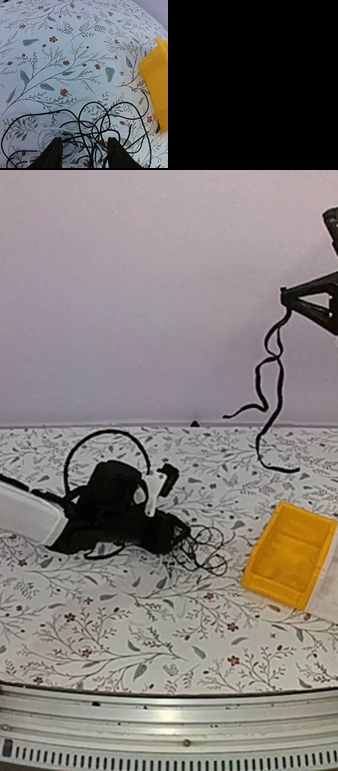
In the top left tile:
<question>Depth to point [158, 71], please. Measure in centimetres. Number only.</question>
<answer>18.5</answer>
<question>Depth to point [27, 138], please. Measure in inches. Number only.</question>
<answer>5.2</answer>
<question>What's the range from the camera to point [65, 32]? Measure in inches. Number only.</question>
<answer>9.1</answer>
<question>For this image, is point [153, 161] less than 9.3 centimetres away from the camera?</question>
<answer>no</answer>
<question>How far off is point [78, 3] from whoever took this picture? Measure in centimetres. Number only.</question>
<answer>30.2</answer>
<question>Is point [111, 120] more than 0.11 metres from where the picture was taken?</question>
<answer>yes</answer>
